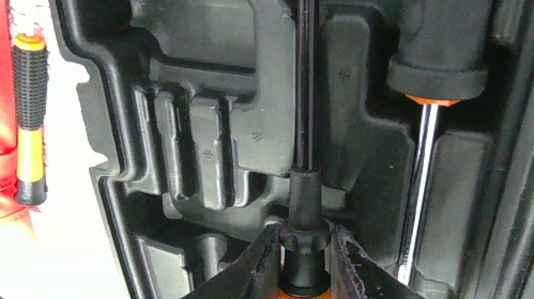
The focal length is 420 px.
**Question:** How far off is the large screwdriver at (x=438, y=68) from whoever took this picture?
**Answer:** 10.0 centimetres.

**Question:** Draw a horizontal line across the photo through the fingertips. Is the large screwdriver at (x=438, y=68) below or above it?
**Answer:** Above.

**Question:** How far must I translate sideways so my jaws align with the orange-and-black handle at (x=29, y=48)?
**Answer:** Left: 11.9 centimetres.

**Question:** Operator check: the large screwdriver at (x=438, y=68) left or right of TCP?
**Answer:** Right.

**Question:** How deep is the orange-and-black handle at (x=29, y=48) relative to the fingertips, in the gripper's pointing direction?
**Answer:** 7.6 centimetres.

